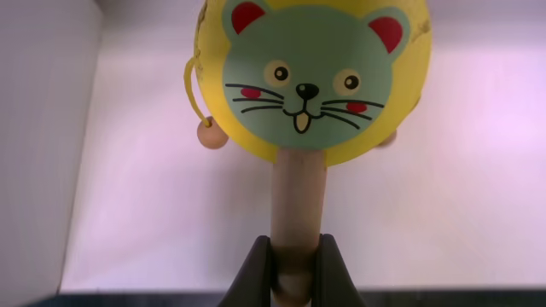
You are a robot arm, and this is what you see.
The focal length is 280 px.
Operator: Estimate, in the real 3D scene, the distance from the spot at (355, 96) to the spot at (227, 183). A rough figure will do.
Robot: about 11 cm
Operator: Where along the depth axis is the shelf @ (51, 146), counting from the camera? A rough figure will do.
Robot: about 14 cm
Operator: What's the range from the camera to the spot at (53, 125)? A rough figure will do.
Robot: about 14 cm
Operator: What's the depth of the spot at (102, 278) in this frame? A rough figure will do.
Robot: about 15 cm
